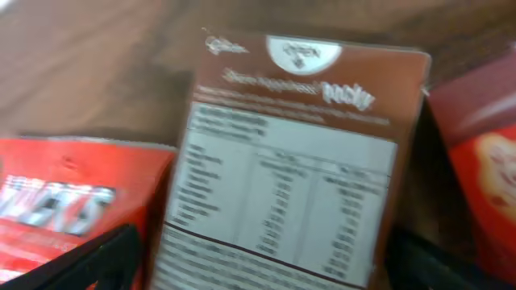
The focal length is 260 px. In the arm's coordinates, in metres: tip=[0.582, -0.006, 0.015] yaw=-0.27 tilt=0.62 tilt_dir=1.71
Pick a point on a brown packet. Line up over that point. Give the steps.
Brown packet: pixel (294, 161)
Going straight down, the gripper lands at: (257, 238)
Error right in the picture ≈ 0.014 m
Error up in the picture ≈ 0.028 m
Picture right, in the arm's axes = (cos(yaw), sin(yaw)) = (cos(-0.27), sin(-0.27)) = (0.964, -0.267)
Picture up, in the arm's axes = (-sin(yaw), cos(yaw)) = (0.267, 0.964)
Move = error right × picture right + error up × picture up = 0.014 × (0.964, -0.267) + 0.028 × (0.267, 0.964) = (0.021, 0.023) m
Goal = tip + move = (0.582, -0.006) + (0.021, 0.023) = (0.603, 0.017) m
Distance to move = √(0.021² + 0.023²) = 0.031 m
Lined up already (within 0.02 m)? 0.031 ≥ 0.02, so no
